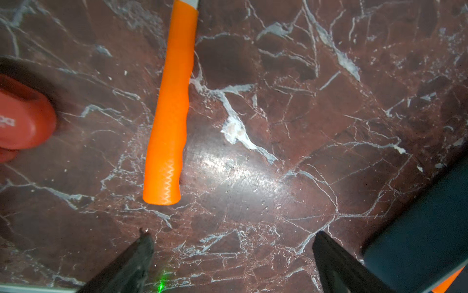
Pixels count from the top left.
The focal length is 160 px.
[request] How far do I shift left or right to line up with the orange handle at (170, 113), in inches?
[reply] Left: 1.9 inches
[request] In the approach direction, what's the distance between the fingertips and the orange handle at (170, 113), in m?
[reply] Approximately 0.058 metres
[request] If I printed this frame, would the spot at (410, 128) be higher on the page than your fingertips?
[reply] Yes
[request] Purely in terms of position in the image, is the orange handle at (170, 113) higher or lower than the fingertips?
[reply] Higher
